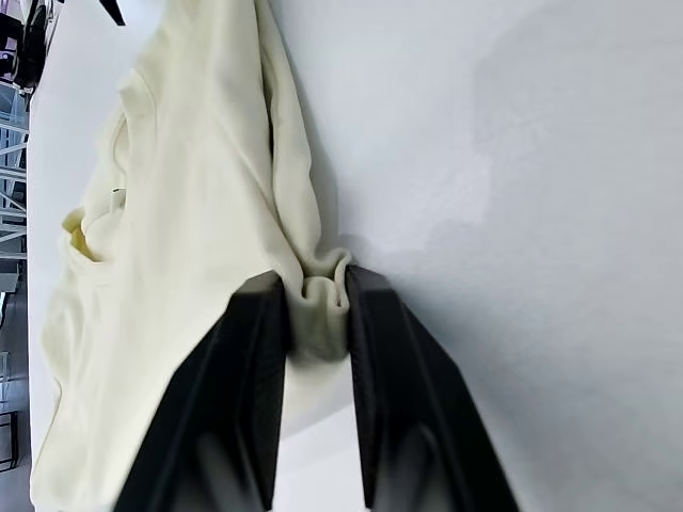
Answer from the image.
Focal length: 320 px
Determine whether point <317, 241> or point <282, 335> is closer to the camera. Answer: point <282, 335>
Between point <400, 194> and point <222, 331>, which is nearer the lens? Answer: point <222, 331>
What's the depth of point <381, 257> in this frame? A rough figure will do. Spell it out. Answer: nine centimetres
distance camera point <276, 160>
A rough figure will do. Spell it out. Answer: eleven centimetres
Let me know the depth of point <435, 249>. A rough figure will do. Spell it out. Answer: eight centimetres
